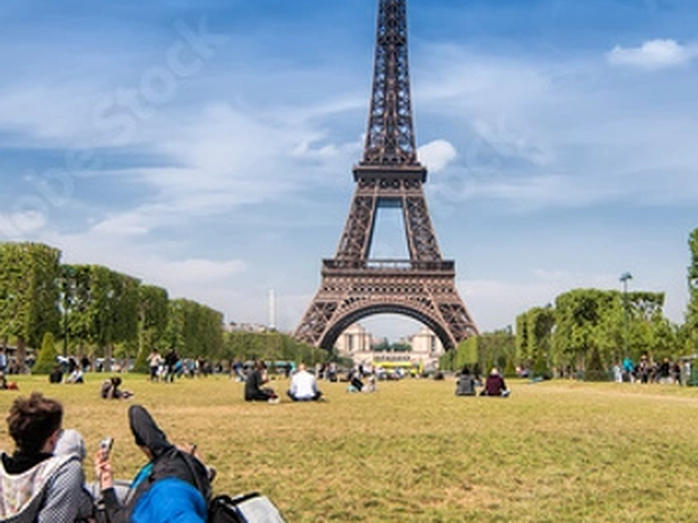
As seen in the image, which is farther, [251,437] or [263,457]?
[251,437]

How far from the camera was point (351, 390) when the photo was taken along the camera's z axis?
129 feet

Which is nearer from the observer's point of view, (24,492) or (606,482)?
(24,492)

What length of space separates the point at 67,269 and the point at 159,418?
4401 centimetres

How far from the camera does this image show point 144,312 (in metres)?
72.2

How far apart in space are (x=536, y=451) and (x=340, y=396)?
2147 centimetres

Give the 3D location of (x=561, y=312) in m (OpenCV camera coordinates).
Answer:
(15.38, 3.69, 69.51)

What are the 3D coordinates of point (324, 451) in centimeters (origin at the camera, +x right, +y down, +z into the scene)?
(-30, 236, 1216)

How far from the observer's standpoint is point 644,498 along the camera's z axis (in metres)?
8.02

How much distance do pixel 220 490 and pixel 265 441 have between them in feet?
16.4

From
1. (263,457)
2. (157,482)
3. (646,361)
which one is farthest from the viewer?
(646,361)

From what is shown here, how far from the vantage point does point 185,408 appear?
891 inches

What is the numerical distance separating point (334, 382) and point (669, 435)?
141ft

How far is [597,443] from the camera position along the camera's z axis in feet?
42.4

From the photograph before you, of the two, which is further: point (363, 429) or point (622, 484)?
point (363, 429)

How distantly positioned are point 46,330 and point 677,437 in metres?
48.9

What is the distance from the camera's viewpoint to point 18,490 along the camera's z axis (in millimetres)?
6084

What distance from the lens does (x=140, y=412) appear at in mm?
6120

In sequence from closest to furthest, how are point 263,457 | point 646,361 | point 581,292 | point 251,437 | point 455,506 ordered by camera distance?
point 455,506, point 263,457, point 251,437, point 646,361, point 581,292

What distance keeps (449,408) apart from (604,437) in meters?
9.72

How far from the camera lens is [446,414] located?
20.6 meters

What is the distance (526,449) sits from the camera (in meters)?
12.1

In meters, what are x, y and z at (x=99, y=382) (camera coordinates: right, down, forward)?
(-10.63, 5.19, 42.50)
